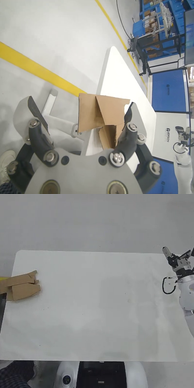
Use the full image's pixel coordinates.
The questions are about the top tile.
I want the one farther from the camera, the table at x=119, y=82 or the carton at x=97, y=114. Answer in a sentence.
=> Of the pair the table at x=119, y=82 and the carton at x=97, y=114, the one farther out is the table.
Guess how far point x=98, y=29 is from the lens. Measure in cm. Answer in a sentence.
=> The distance from the camera to point x=98, y=29 is 127.0 cm.
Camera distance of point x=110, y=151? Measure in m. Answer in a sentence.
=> Point x=110, y=151 lies at roughly 0.063 m from the camera.
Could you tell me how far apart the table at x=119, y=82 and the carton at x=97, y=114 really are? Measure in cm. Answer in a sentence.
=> The estimated distance from the carton at x=97, y=114 to the table at x=119, y=82 is 15.6 cm.
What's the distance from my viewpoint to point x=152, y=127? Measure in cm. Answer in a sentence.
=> The distance between the lens and point x=152, y=127 is 83.2 cm.
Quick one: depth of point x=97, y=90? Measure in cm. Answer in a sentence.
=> The depth of point x=97, y=90 is 23.3 cm.
